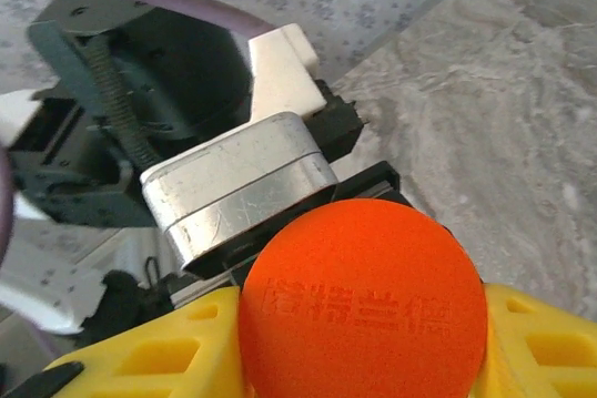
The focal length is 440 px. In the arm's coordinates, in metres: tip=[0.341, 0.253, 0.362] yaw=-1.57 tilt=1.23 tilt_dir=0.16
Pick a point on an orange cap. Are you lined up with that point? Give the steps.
Orange cap: at (361, 299)
Going straight down, the gripper lands at: (361, 314)
Offset right in the picture ≈ 0.006 m
Offset up in the picture ≈ -0.004 m
Picture right, in the arm's axes = (cos(yaw), sin(yaw)) = (cos(-1.57), sin(-1.57)) = (0.001, -1.000)
Picture up, in the arm's axes = (-sin(yaw), cos(yaw)) = (1.000, 0.001)
Move = offset right × picture right + offset up × picture up = 0.006 × (0.001, -1.000) + (-0.004) × (1.000, 0.001) = (-0.004, -0.006) m
Goal = tip + move = (0.341, 0.253) + (-0.004, -0.006) = (0.337, 0.247) m
Length of the move = √((-0.004)² + (-0.006)²) = 0.007 m
Lined up (within 0.02 m)? 0.007 < 0.02, so yes
